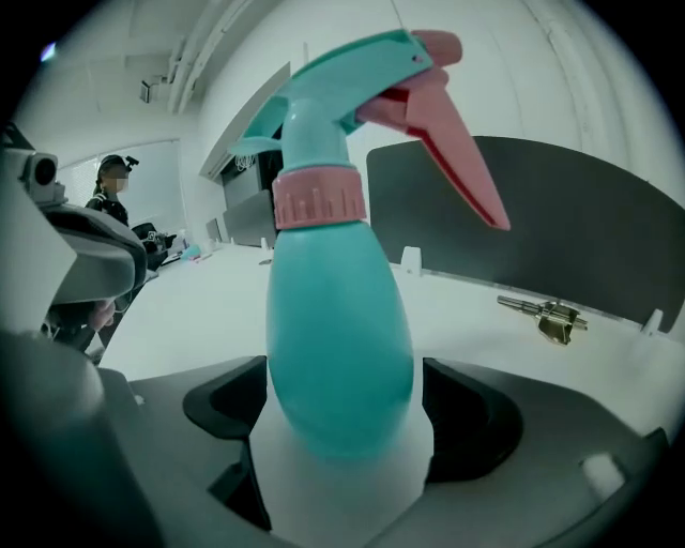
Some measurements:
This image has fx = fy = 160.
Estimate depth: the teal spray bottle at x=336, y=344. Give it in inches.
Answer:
2.3in.
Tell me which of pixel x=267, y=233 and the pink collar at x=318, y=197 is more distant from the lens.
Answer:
Pixel x=267, y=233.
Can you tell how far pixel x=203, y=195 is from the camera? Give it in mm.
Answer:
1674mm.
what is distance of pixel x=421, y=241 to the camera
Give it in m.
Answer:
0.281m.
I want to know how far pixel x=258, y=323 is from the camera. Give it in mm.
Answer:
210mm.
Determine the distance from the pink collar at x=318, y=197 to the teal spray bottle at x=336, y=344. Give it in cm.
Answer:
5.9cm.
